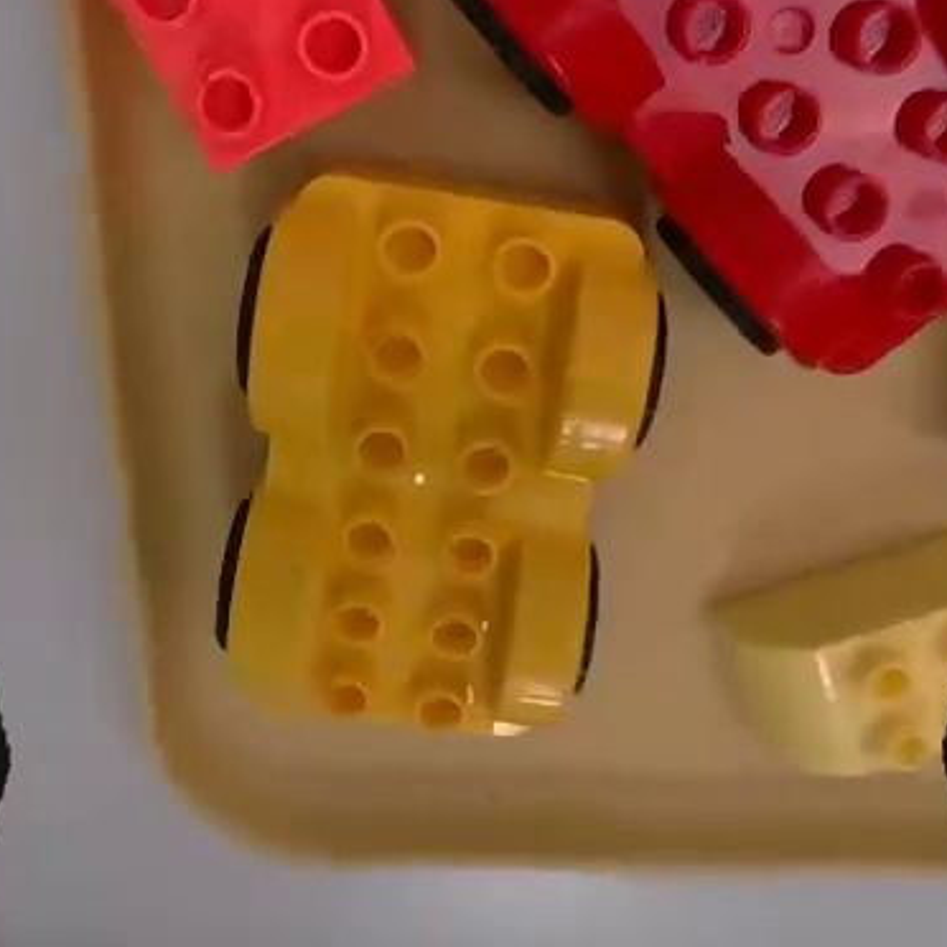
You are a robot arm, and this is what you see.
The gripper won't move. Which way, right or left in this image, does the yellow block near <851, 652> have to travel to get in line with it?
Left
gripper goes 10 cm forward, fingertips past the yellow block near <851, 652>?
Yes
